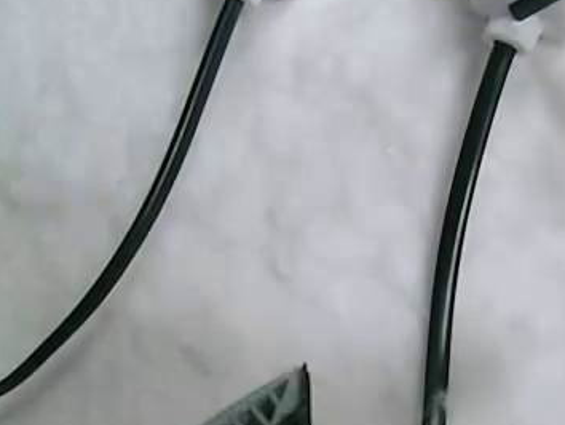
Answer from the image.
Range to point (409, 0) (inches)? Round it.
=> 6
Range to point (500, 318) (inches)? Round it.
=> 6
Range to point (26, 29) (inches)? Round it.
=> 7
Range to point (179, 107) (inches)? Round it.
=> 7
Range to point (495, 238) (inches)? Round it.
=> 6
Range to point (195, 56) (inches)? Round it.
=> 7
